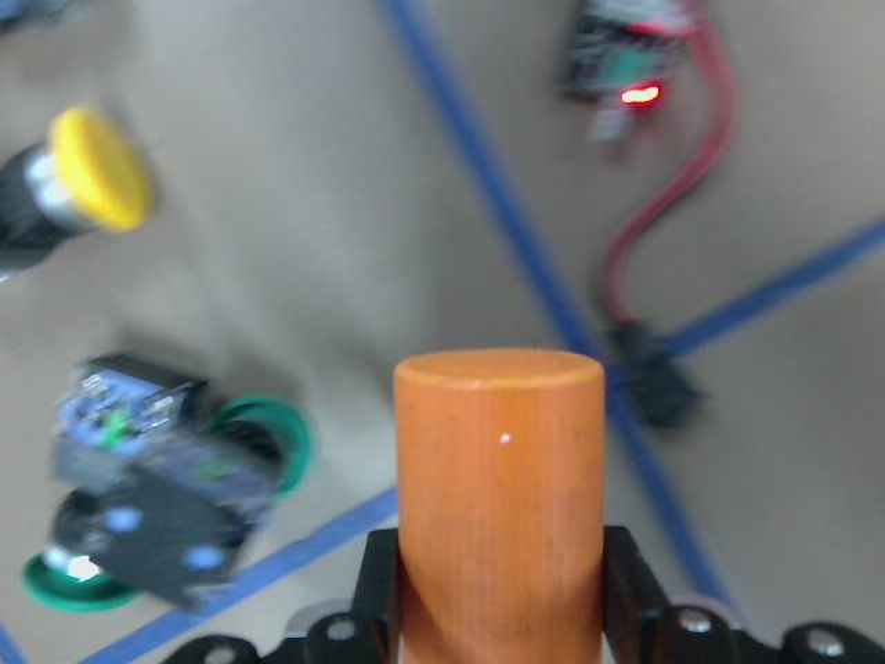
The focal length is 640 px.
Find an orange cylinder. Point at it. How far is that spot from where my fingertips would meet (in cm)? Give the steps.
Where the fingertips would meet: pixel (496, 564), depth ≈ 16.0 cm
Orange cylinder: pixel (499, 428), depth ≈ 12.4 cm
Ahead = object depth - fingertip depth = 12.4 - 16.0 = -3.6 cm
Right of the fingertips ≈ -0.2 cm
Down from the fingertips ≈ -3.9 cm
Total distance = √(ahead² + right² + down²) = √((-3.6)² + (-0.2)² + (-3.9)²) = 5.3 cm
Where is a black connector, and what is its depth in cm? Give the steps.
Pixel: (665, 397)
Opposite edges: (620, 328), (682, 423)
Apparent span = √((682 - 620)² + (423 - 328)²) = 113 px
True span ≈ 4.4 cm
Distance from the camera = focal length × true span / apparent span = 640 × 4.4 / 113 = 24.9 cm
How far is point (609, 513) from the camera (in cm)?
24.7
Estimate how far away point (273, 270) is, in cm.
23.6
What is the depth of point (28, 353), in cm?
24.1
